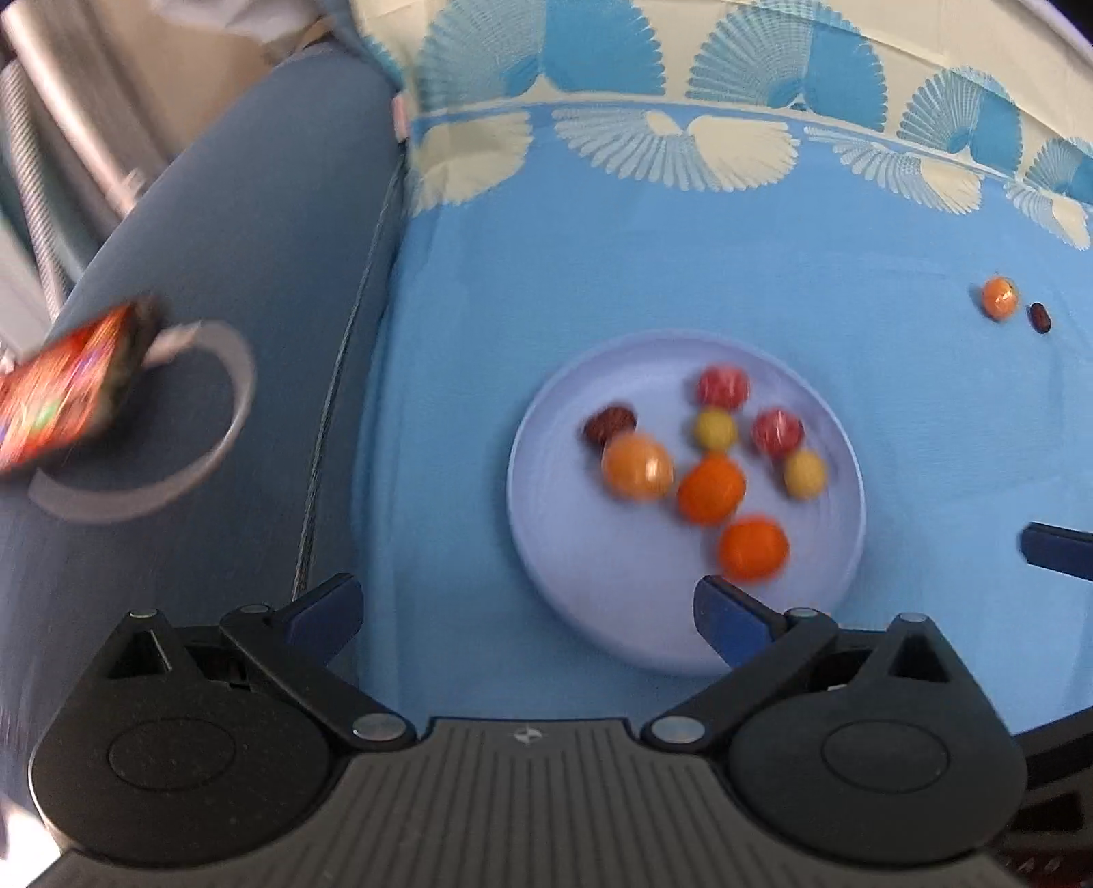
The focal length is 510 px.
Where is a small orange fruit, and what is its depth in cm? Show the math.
Position in the image: (711, 491)
Edges: (685, 518), (737, 465)
Apparent size = √((737 - 685)² + (518 - 465)²) = 74 px
Actual size ≈ 3.8 cm
Depth = focal length × actual size / apparent size = 510 × 3.8 / 74 = 26.2 cm
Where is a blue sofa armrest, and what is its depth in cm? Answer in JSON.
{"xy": [271, 229], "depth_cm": 25.3}
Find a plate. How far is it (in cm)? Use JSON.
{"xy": [620, 568], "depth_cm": 25.6}
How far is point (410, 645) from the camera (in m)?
0.24
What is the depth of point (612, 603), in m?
0.24
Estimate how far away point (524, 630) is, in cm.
24.7
